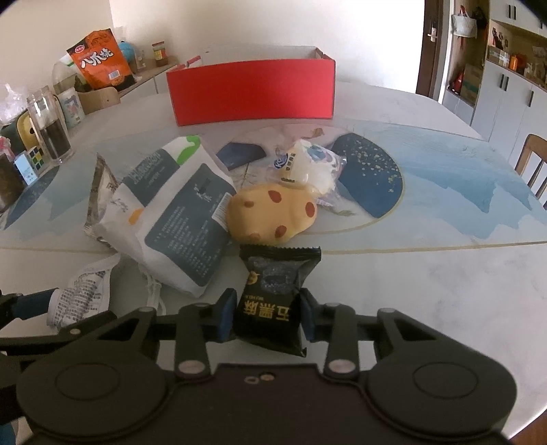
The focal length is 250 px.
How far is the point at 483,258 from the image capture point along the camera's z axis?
19.0cm

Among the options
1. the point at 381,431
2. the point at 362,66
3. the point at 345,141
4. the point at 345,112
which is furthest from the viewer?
the point at 362,66

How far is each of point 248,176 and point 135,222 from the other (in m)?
0.163

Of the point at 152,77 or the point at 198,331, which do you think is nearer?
the point at 198,331

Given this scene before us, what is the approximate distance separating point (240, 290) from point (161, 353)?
0.252 feet

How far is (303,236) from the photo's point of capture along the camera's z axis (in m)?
0.223

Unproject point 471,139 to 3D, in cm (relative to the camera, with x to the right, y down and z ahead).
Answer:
(42.1, -19.8, 37.5)

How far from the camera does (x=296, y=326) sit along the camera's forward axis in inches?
4.98

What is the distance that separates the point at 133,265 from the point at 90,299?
0.054 meters

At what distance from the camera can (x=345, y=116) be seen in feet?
1.328

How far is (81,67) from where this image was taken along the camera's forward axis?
0.542 meters

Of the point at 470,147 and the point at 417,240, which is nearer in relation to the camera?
the point at 417,240

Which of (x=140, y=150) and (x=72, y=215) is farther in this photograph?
(x=140, y=150)

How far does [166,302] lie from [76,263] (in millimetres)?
131

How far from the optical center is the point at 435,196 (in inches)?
9.99

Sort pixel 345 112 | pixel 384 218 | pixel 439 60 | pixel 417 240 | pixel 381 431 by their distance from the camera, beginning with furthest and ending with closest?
pixel 439 60 > pixel 345 112 > pixel 384 218 > pixel 417 240 > pixel 381 431

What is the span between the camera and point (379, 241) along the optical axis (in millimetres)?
215

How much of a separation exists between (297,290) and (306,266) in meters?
0.019

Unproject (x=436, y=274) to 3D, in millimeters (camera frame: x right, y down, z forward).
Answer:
(147, 34, 186)

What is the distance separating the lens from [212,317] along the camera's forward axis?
99 mm

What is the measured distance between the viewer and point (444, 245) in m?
0.206

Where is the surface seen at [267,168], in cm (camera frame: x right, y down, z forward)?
(-0.1, -7.9, 29.8)

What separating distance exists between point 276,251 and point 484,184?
1.143ft
